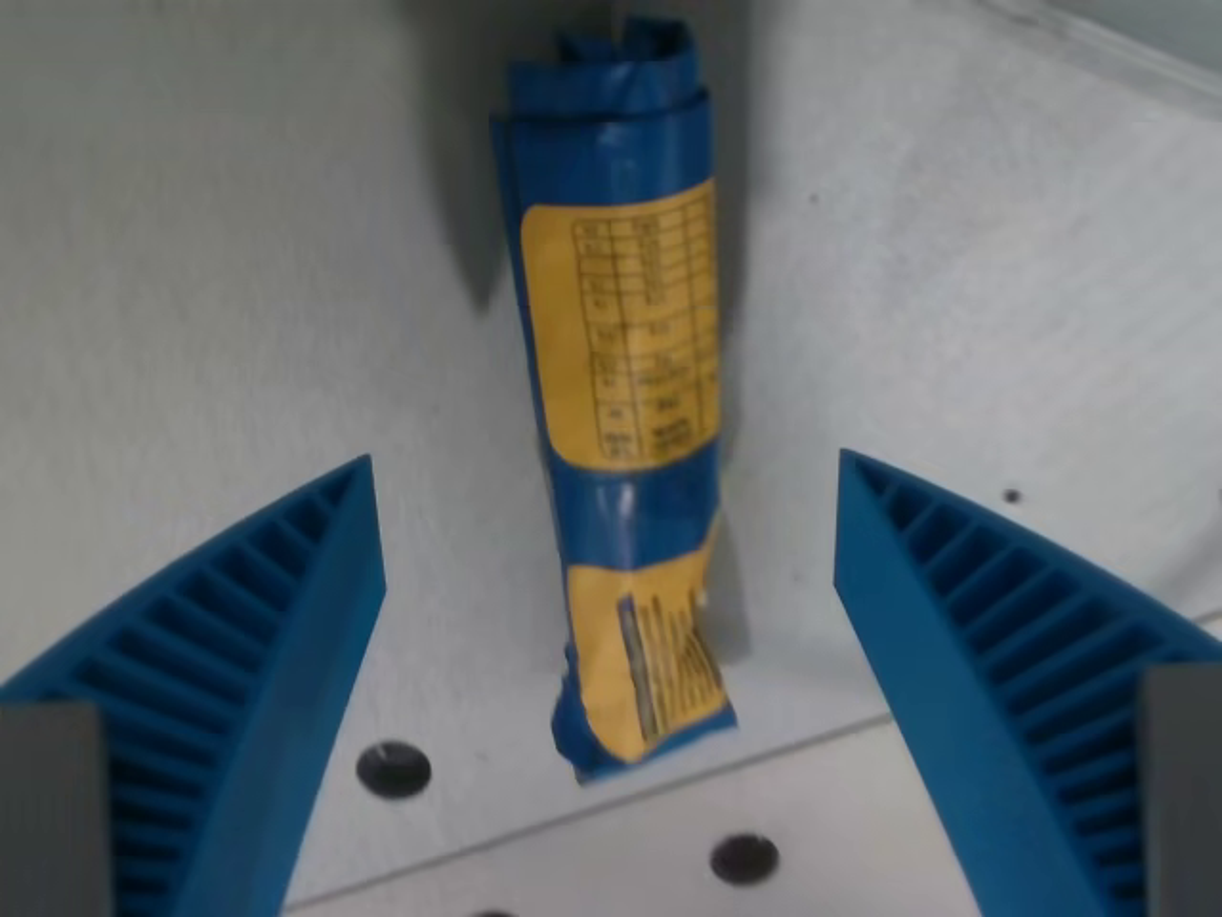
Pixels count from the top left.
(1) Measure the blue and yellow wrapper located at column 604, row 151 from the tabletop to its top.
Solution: approximately 3.4 cm
